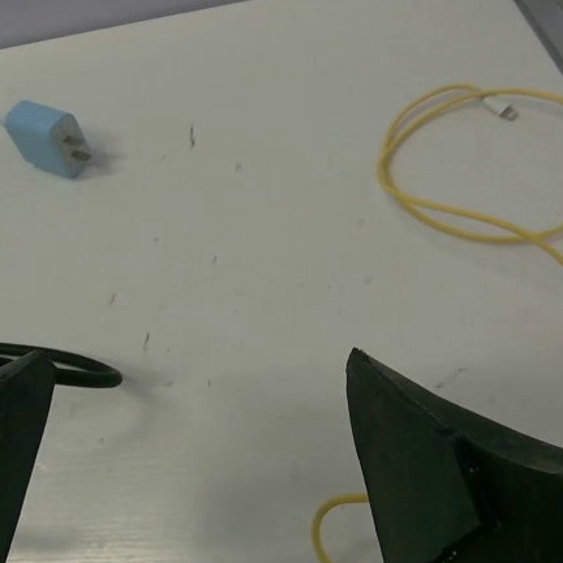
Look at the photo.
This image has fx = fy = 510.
Query: The plug at (48, 136) is how far from the camera? Answer in a sentence.
Result: The plug at (48, 136) sits about 322 mm away.
Query: The plug at (48, 136) width? Tell me briefly.
Result: About 58 mm, judging by the image.
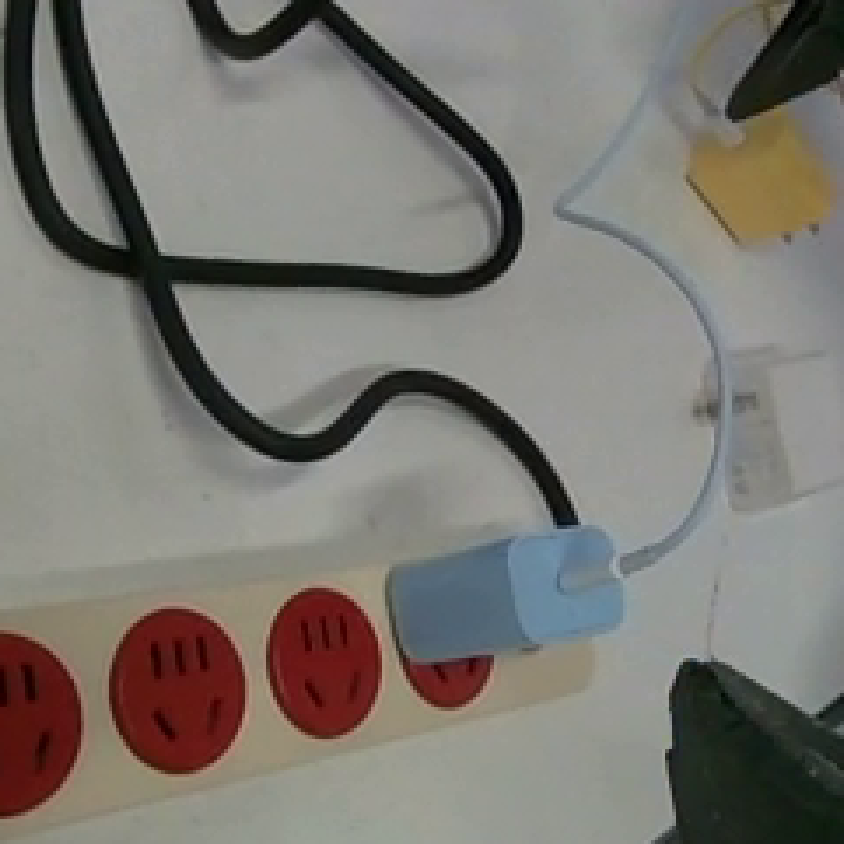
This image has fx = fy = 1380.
Query: The blue plug is how far from the camera? Answer in a sentence.
Result: The blue plug sits about 333 mm away.
Query: The blue plug width? Tell me briefly.
Result: About 26 mm, judging by the image.
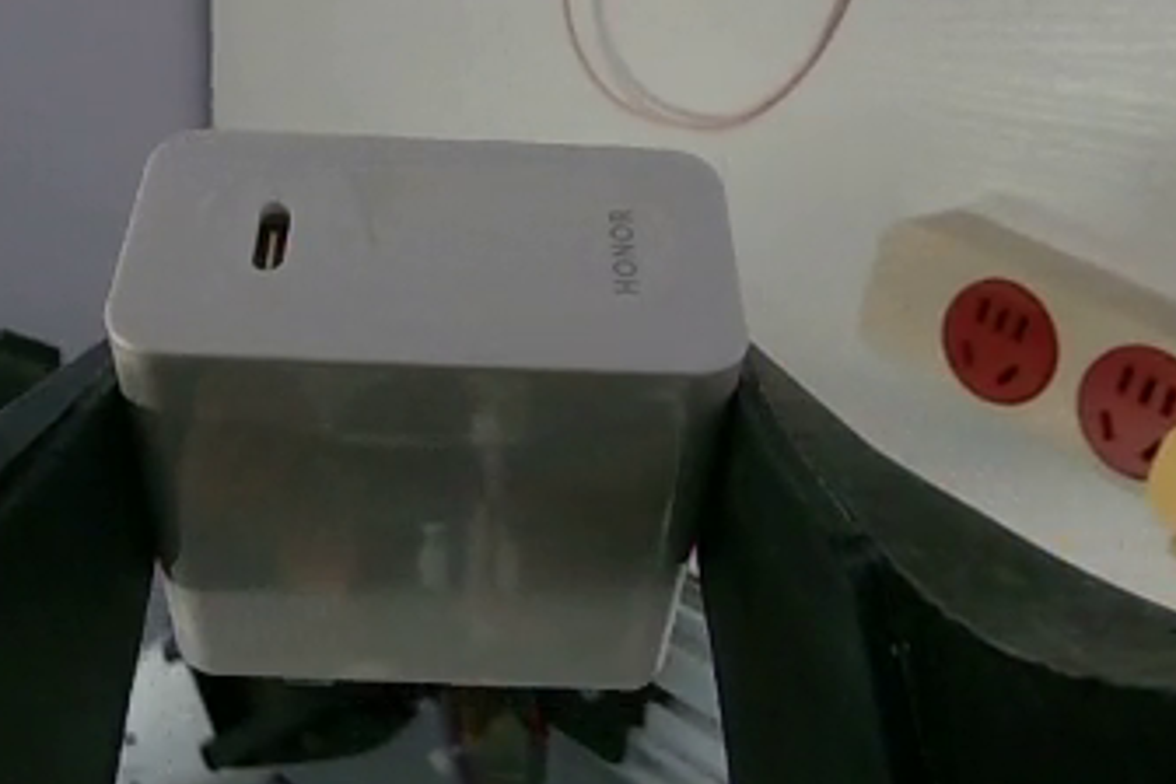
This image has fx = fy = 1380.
Query: The small white adapter is how far from the camera? Answer in a sentence.
Result: The small white adapter sits about 114 mm away.
Query: The small white adapter width? Tell me briefly.
Result: About 51 mm, judging by the image.
